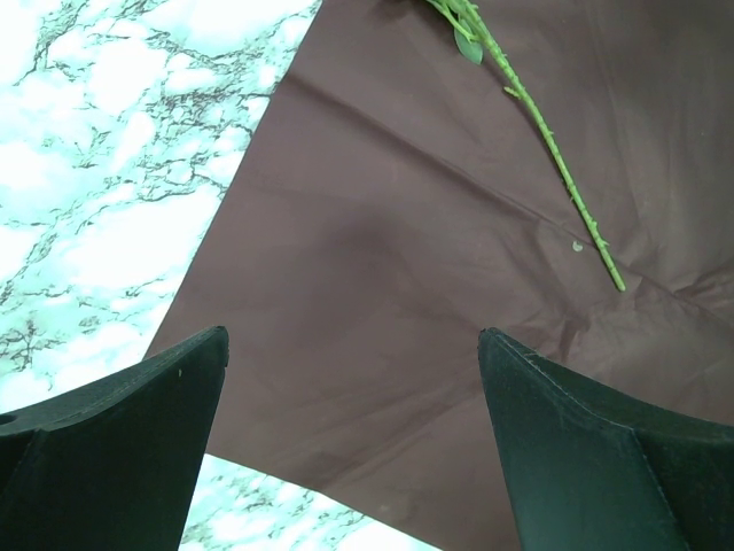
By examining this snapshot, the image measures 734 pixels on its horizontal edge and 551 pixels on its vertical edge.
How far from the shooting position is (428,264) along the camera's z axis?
34.6cm

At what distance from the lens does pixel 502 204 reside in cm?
34.9

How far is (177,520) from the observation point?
0.113m

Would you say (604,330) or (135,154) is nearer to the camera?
(135,154)

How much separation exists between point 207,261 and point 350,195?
11.6 cm

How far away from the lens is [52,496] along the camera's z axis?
2.70 inches

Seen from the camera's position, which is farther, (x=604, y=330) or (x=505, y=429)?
(x=604, y=330)

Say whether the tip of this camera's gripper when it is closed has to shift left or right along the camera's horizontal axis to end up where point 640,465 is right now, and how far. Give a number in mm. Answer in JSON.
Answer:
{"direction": "right", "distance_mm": 44}

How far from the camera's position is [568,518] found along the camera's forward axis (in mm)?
84

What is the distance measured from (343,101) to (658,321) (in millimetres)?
313

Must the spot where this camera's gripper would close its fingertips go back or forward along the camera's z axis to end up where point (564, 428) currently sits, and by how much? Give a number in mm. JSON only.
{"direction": "back", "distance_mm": 63}

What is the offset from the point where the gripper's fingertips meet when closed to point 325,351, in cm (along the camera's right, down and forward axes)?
(-2.8, 3.5, 19.4)

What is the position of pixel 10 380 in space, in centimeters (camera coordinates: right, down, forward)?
(-26.0, 7.2, 32.1)

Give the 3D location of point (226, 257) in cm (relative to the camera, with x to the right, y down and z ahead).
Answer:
(-10.5, -1.7, 32.9)

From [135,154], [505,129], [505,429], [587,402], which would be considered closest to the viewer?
[587,402]

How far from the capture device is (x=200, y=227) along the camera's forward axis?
12.83 inches

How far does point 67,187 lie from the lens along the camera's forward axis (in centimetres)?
31.4

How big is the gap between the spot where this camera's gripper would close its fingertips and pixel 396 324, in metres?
0.201

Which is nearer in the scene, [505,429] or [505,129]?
[505,429]

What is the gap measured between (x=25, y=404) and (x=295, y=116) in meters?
0.288

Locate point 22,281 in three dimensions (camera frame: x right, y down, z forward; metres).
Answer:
(-0.247, 0.001, 0.316)

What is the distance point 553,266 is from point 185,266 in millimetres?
283

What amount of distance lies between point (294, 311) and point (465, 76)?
21.9 cm

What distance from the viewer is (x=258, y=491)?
0.349 m

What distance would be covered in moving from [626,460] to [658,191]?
371 millimetres

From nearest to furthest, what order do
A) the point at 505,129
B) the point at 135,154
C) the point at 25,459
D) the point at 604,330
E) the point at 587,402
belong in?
the point at 25,459 < the point at 587,402 < the point at 135,154 < the point at 505,129 < the point at 604,330

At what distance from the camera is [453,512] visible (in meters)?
0.368
